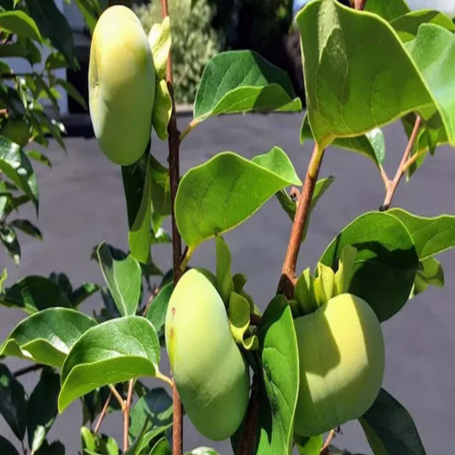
- the unripe persimmon at (205, 358) max extent: 6.2 centimetres
- estimated depth of the unripe persimmon at (205, 358): 35.0 centimetres
